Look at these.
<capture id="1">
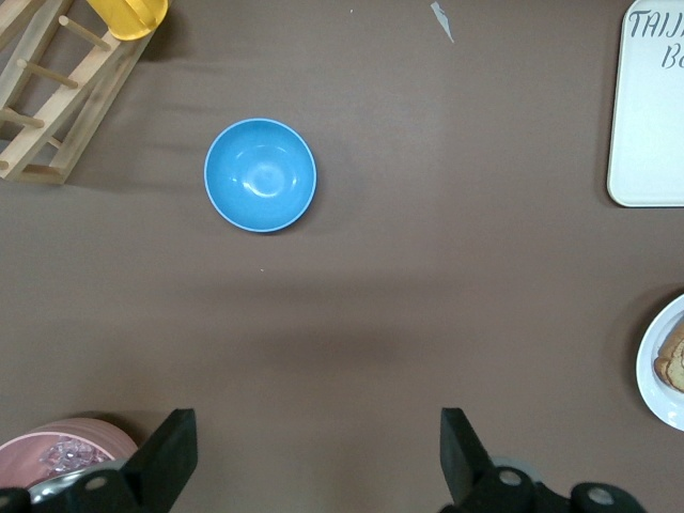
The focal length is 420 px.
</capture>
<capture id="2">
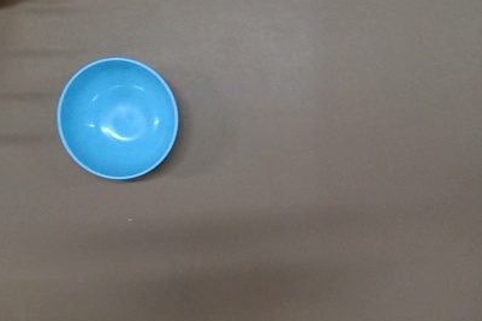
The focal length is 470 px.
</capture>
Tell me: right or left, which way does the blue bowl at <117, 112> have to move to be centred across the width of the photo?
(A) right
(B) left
A

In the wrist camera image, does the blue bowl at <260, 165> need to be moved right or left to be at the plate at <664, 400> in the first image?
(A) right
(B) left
A

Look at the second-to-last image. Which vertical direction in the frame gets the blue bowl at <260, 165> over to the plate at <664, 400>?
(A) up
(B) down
B

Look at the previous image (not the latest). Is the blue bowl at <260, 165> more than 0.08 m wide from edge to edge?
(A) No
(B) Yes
B

